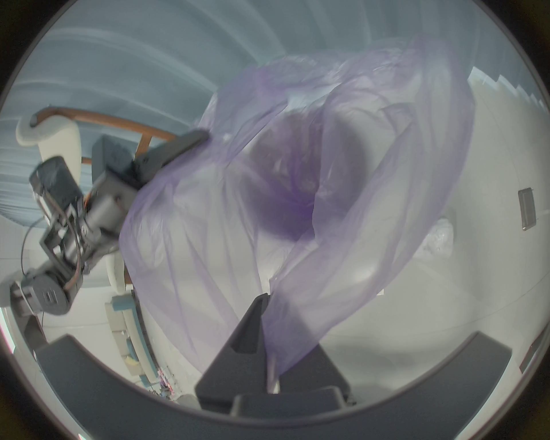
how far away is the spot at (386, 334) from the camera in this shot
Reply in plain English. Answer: Estimated at 27.2 cm.
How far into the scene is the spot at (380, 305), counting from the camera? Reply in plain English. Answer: I'd estimate 29.7 cm.
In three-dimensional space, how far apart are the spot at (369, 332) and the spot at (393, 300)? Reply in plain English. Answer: I get 11.3 cm.
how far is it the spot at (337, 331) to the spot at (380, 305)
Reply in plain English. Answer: The distance is about 14.9 cm.
